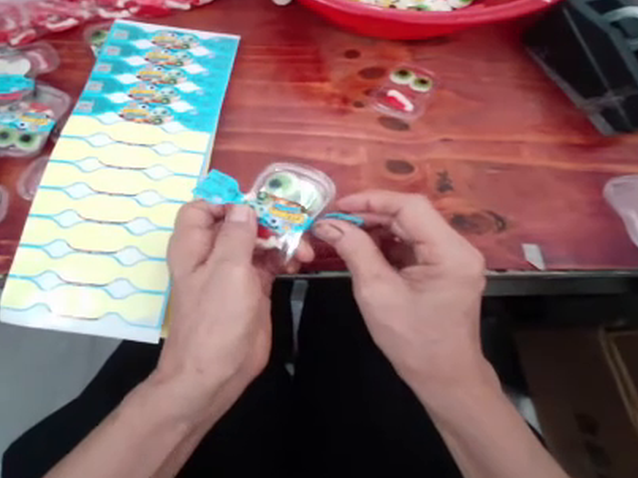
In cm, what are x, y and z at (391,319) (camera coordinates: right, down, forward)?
(3.3, 4.9, 27.2)

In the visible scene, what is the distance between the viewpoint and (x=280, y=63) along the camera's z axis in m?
0.423

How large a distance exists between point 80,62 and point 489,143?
1.232ft

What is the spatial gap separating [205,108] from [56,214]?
0.512 ft

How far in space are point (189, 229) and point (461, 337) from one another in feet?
0.507

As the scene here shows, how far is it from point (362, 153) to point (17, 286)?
0.287m

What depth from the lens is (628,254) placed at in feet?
1.398

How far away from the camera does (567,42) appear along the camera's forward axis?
0.418 metres

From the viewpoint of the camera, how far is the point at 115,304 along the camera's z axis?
1.059 feet

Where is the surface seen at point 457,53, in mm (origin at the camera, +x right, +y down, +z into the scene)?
(133, -236, 454)

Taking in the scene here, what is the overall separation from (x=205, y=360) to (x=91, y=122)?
0.804 ft

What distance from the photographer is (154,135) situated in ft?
1.174

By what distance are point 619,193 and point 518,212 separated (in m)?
0.088

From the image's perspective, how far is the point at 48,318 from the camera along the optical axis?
326mm

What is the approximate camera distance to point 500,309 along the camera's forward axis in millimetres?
988

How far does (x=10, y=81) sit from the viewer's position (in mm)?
333

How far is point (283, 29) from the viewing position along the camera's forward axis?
43.5 cm

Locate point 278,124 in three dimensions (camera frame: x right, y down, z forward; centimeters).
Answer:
(-3.4, -12.8, 40.4)
